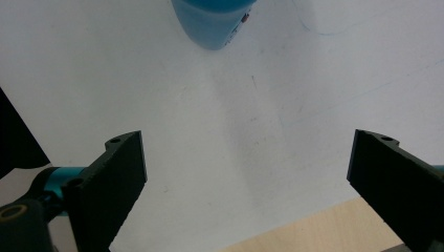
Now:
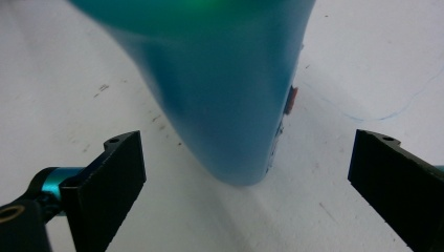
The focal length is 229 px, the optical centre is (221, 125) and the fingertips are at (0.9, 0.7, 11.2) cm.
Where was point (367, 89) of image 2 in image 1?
[326, 6]
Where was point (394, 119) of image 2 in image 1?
[329, 37]
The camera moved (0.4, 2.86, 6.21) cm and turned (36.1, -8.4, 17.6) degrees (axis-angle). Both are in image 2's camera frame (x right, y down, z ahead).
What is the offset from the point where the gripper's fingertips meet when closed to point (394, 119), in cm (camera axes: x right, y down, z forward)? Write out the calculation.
In image 1: (329, 37)
Lens distortion: small
With the camera's turn undone = (329, 37) rotated by (-36.1, 8.4, -17.6) degrees = (353, 150)
Shift in x = 353 - 394 = -41 px
Pixels from centre = 353 - 221 = 132 px
Depth = (focal length * move right - pixels from centre * move ahead) / shift = (229 * 0.4 - 132 * 6.21) / (-41) = (91.6 - 819.72) / (-41) = -728.12 / (-41) = 17.8 cm
Right of the camera ~ 13.6 cm
Down from the camera ~ -0.5 cm
From the fingertips = (right, down, depth) - fingertips = (13.6, -0.5, 17.8) - (0.9, 0.7, 11.2) = (12.7, -1.2, 6.6) cm
Between the fingers? no
